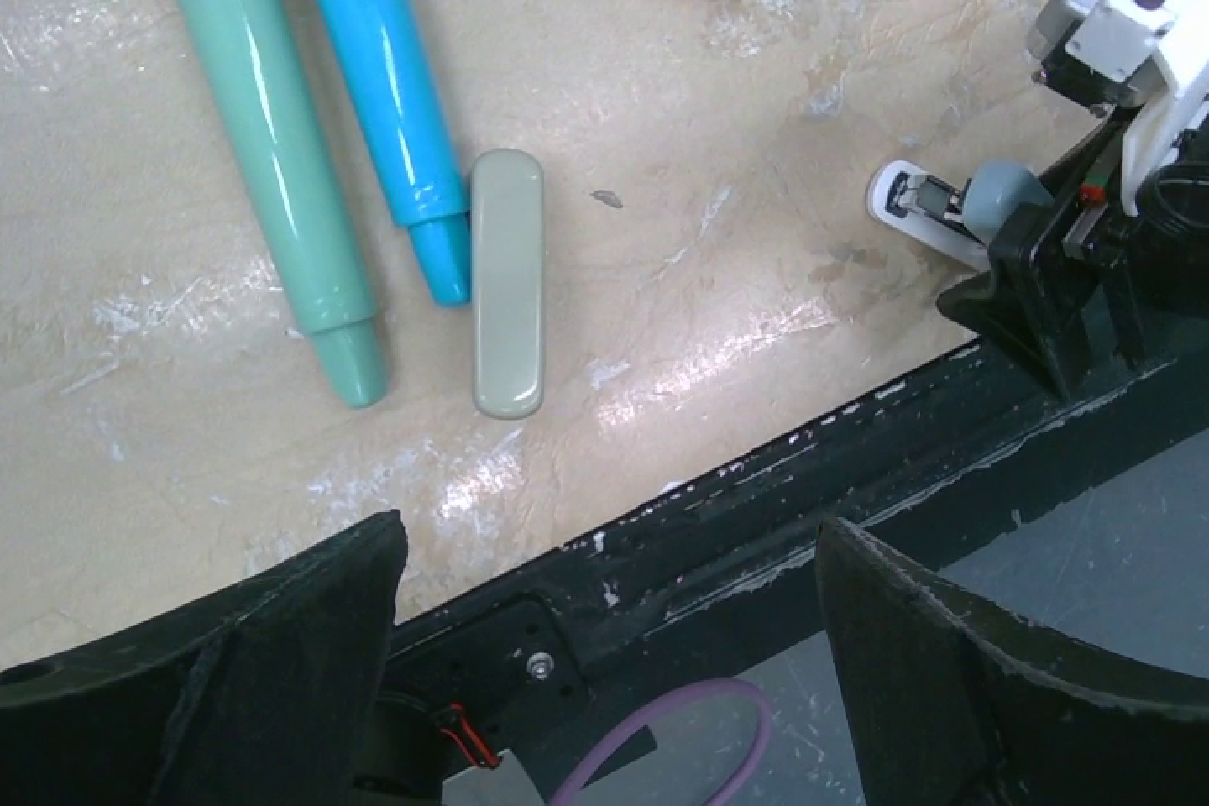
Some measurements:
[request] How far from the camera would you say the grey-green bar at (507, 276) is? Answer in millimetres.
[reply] 276 mm from the camera.
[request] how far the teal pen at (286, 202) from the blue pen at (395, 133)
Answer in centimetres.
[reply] roughly 4.8 cm
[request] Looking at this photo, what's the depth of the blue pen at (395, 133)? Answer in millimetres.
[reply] Depth: 270 mm.
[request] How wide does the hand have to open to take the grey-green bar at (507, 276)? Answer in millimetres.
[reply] I'd estimate 27 mm.
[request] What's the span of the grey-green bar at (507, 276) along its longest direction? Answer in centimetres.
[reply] 10.3 cm.
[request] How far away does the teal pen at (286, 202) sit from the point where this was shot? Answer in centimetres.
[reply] It's about 26.8 cm away.
